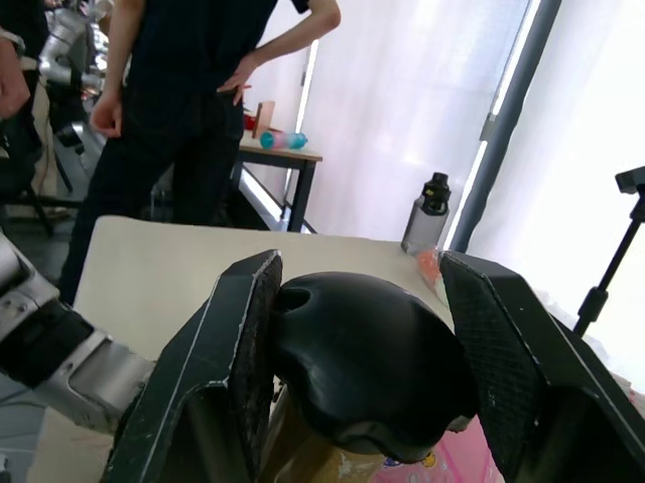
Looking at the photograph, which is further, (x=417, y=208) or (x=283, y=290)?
(x=417, y=208)

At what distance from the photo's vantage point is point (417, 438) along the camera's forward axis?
0.219 ft

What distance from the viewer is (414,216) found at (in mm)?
941

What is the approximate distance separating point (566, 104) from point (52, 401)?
1060mm

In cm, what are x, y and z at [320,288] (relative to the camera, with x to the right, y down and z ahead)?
(0.0, 1.1, 8.6)

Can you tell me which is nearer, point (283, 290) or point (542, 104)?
point (283, 290)

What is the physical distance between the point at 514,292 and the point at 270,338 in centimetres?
4.7

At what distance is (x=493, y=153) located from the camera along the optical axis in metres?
1.036

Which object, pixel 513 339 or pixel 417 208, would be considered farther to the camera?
pixel 417 208

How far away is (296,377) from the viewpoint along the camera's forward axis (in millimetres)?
73

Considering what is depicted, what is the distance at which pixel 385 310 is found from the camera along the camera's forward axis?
0.082m

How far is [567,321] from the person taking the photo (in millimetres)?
701

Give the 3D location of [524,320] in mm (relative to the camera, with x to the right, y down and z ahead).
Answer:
(34, 14, 66)

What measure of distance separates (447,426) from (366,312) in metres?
0.025

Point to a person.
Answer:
(192, 101)

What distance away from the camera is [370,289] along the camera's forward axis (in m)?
0.088

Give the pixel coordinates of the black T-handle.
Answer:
(368, 363)

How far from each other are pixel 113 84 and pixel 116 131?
0.449 ft

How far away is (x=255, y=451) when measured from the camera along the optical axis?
67mm
